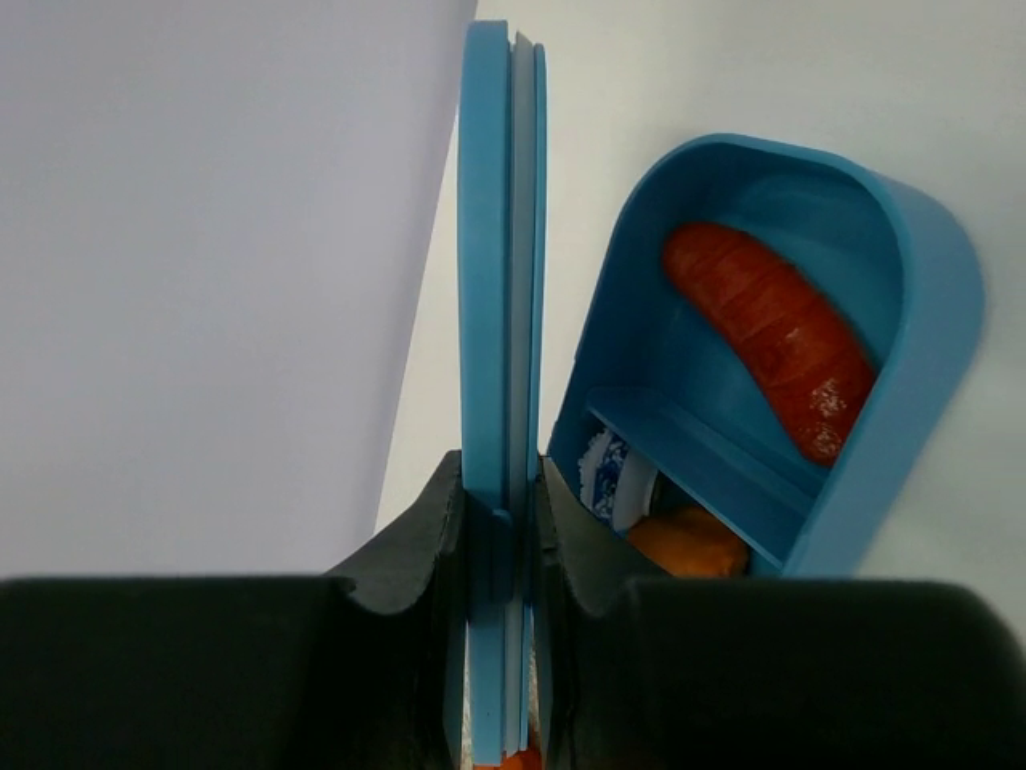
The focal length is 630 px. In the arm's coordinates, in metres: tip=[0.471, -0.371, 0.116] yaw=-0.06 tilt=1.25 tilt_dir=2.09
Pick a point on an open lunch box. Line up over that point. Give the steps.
Open lunch box: at (922, 321)
Spot straight below the gripper: (765, 462)
Error right in the image ≈ 0.063 m
Error up in the image ≈ 0.034 m
Image right, in the arm's axes = (cos(yaw), sin(yaw)) = (cos(-0.06), sin(-0.06)) = (0.998, -0.060)
Image up, in the arm's axes = (-sin(yaw), cos(yaw)) = (0.060, 0.998)
Move = error right × image right + error up × image up = 0.063 × (0.998, -0.060) + 0.034 × (0.060, 0.998) = (0.065, 0.030) m
Goal = tip + move = (0.471, -0.371) + (0.065, 0.030) = (0.536, -0.341) m
Distance to move = √(0.065² + 0.030²) = 0.072 m
Lined up before the move (within 0.02 m)? 0.072 ≥ 0.02, so no
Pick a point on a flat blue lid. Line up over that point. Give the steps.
Flat blue lid: at (500, 289)
Spot straight below the gripper: (765, 462)
Error right in the image ≈ 0.045 m, after correcting for the viewing angle (in raw pixels, the point is left of the landing spot)
Error up in the image ≈ 0.033 m
Image right, in the arm's axes = (cos(yaw), sin(yaw)) = (cos(-0.06), sin(-0.06)) = (0.998, -0.060)
Image up, in the arm's axes = (-sin(yaw), cos(yaw)) = (0.060, 0.998)
Move = error right × image right + error up × image up = 0.045 × (0.998, -0.060) + 0.033 × (0.060, 0.998) = (0.047, 0.030) m
Goal = tip + move = (0.471, -0.371) + (0.047, 0.030) = (0.518, -0.341) m
Distance to move = √(0.047² + 0.030²) = 0.056 m
Lined up before the move (within 0.02 m)? 0.056 ≥ 0.02, so no
